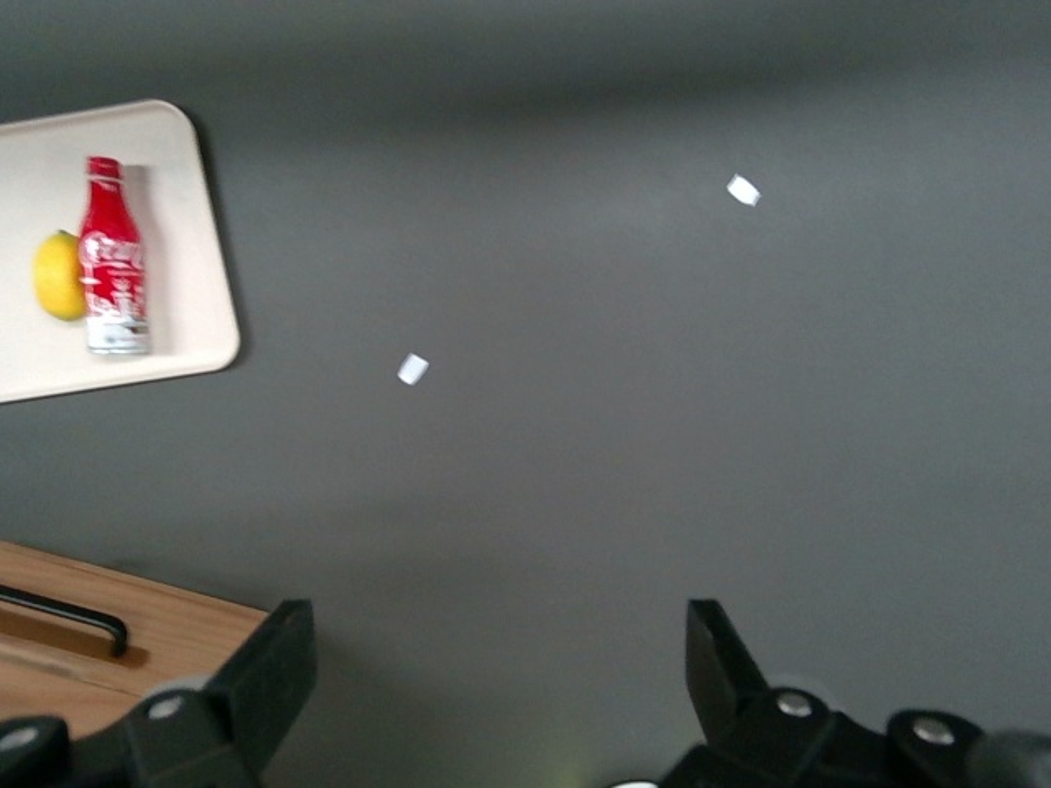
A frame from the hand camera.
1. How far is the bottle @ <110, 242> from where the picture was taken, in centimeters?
~59.8 cm
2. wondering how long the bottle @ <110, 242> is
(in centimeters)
~18.6 cm
